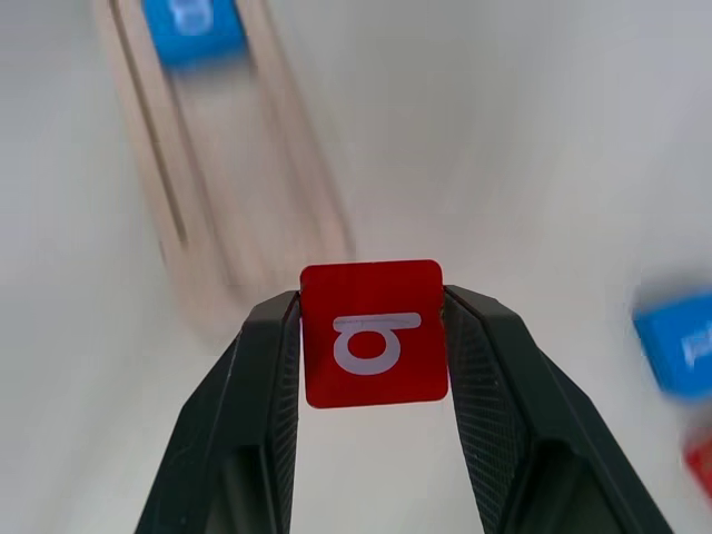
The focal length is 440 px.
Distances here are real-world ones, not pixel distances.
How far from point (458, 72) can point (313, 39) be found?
58 mm

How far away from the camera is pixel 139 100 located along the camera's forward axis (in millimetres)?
157

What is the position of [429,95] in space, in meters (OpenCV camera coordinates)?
(0.031, -0.066, 0.168)

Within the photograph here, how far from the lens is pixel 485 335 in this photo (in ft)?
0.24

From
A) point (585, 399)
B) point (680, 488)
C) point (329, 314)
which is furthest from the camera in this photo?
point (680, 488)

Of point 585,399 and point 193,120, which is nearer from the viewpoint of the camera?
point 585,399

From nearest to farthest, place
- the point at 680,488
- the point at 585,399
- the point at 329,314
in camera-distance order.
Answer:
1. the point at 585,399
2. the point at 329,314
3. the point at 680,488

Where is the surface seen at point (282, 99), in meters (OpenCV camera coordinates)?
(-0.025, -0.062, 0.163)

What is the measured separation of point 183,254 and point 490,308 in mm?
109

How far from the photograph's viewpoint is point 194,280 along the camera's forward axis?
0.490 feet

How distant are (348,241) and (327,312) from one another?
6.3cm

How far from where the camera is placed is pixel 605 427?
0.06 meters

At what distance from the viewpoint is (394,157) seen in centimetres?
16.3

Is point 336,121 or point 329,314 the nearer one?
point 329,314

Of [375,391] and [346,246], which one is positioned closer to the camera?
[375,391]

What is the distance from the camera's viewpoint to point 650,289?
0.16m

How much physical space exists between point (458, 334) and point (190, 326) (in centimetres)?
9.5

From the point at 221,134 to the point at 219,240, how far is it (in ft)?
0.13

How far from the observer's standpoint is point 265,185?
158mm

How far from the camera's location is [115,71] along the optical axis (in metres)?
0.16

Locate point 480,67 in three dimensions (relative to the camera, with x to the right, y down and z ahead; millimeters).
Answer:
(51, -78, 171)

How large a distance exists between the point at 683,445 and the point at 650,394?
0.02 metres

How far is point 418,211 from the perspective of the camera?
0.16m
